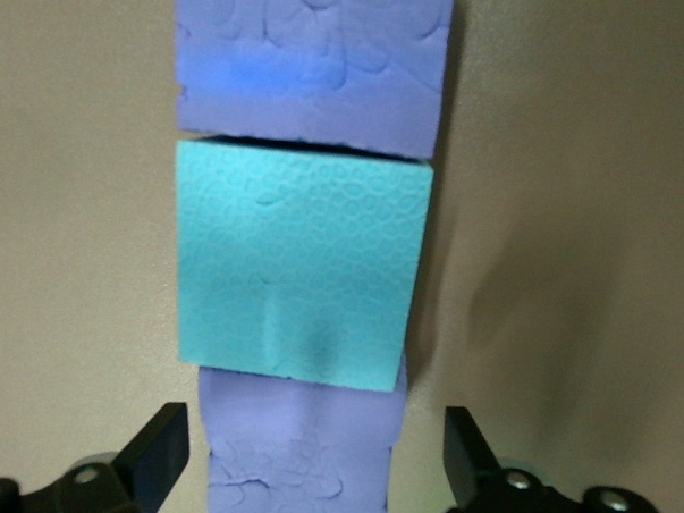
(1) Range to point (60, 498) (centimetres)?
Solution: 9.6
(2) the depth at the end purple block located at (302, 463) (centimetres)?
Solution: 13.2
(3) How much more depth does point (62, 462) have than the sky blue block located at (295, 266) (centimetres)?
Solution: 9.1
